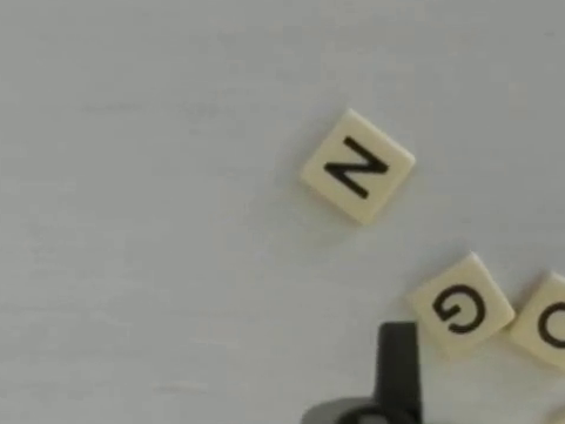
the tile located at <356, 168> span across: 0.019 m.
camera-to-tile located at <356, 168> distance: 0.187 m.
